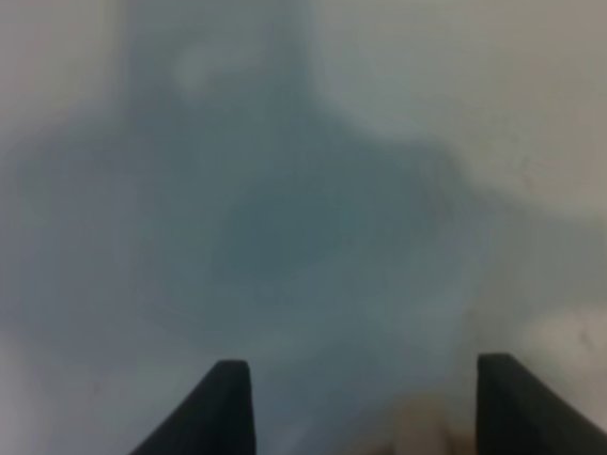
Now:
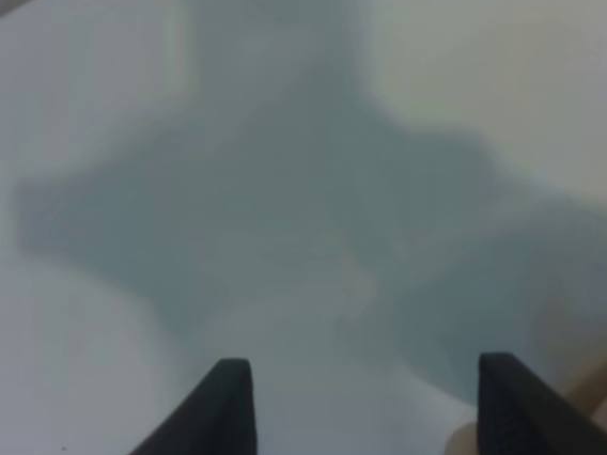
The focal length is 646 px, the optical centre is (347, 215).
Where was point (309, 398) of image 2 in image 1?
[63, 449]
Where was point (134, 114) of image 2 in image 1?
out of view
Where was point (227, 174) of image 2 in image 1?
[9, 186]
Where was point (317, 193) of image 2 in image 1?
[110, 223]
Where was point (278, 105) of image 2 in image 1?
[81, 119]
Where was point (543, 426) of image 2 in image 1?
on the gripper
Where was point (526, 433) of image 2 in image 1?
on the gripper
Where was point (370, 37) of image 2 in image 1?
[194, 66]
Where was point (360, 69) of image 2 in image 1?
[178, 98]
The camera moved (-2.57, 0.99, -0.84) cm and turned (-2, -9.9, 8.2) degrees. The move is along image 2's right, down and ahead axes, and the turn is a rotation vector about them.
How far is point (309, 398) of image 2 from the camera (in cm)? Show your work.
Same point in image 1: (63, 449)
Lens distortion: small
Corrected for the turn = (63, 449) rotated by (2, 9.9, -8.2) degrees = (222, 440)
Disparity in x = 222 - 309 = -87 px
Pixels from centre = 222 - 347 = -125 px
Depth = (focal length * move right - pixels from centre * move ahead) / disparity = (646 * (-2.57) - (-125) * (-0.84)) / (-87) = (-1660.22 - 105) / (-87) = -1765.22 / (-87) = 20.3 cm
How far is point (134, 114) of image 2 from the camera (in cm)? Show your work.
Same point in image 1: out of view, so can't triangulate
Estimated depth ≈ 22.0 cm
